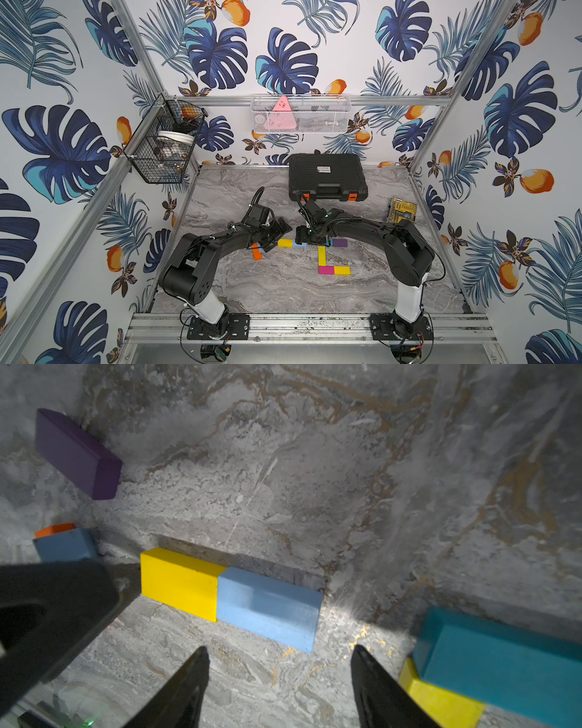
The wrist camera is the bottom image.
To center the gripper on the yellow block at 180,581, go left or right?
left
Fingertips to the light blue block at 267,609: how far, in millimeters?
24
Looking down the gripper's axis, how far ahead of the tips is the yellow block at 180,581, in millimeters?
39
